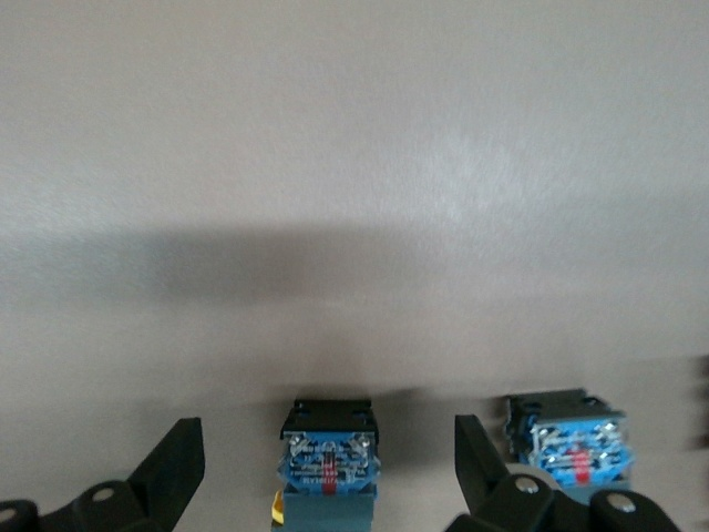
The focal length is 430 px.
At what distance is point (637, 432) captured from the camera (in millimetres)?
176

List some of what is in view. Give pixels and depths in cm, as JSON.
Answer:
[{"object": "blue-based switch block", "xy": [328, 456], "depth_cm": 14.8}]

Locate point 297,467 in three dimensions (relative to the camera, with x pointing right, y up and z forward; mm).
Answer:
(-21, -69, 148)

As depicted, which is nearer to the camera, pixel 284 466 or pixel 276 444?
pixel 284 466

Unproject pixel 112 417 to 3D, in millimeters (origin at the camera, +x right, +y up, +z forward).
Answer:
(-101, -62, 176)

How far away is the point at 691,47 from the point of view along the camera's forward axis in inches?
6.34

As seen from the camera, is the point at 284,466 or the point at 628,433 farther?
the point at 628,433

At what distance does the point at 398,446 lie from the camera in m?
0.18

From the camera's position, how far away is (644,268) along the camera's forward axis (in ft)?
0.56

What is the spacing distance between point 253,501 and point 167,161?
0.14 metres

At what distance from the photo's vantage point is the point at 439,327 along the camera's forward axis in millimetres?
172

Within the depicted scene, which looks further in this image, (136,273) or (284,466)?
(136,273)

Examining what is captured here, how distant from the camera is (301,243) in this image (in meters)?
0.17

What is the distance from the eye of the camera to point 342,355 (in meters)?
0.17

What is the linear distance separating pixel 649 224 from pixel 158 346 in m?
0.20

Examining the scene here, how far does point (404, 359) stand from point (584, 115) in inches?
4.64

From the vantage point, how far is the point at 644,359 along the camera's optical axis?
6.81 inches

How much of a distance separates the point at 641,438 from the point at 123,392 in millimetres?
215
